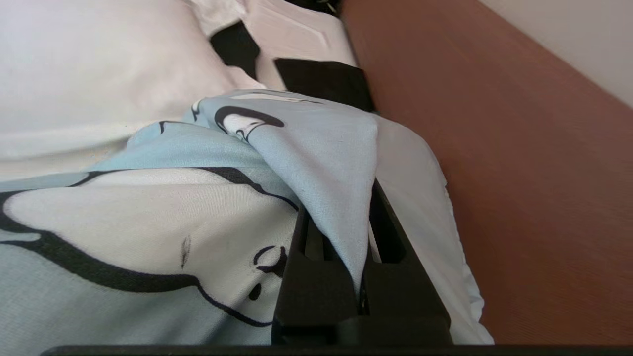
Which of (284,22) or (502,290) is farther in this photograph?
(284,22)

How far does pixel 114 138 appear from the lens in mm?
543

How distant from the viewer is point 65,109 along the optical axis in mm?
481

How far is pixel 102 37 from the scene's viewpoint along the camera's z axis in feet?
1.67

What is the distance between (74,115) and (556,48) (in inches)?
26.67

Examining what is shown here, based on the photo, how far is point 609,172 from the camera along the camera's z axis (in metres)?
0.30

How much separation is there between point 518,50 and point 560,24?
55 mm

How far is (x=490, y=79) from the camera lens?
1.547ft

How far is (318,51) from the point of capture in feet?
3.64

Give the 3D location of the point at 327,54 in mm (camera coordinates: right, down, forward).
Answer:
(36, -440, 1117)

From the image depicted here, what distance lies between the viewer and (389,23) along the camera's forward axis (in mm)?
857

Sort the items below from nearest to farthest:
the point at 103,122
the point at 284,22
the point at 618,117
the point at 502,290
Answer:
1. the point at 618,117
2. the point at 502,290
3. the point at 103,122
4. the point at 284,22

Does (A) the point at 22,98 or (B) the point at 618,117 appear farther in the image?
(A) the point at 22,98

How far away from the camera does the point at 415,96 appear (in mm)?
663

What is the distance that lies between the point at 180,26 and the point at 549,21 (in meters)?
0.62

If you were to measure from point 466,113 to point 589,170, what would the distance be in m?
0.22

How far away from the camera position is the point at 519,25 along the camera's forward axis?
1.432ft

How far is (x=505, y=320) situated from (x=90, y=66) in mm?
678

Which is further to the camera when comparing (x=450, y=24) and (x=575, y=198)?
(x=450, y=24)

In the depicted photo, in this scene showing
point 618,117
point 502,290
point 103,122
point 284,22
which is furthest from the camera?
point 284,22

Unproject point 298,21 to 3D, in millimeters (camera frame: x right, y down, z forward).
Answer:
(-71, -617, 1232)

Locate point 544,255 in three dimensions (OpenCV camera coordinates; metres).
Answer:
(0.248, 0.083, 0.344)

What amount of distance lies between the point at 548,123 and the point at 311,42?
923mm
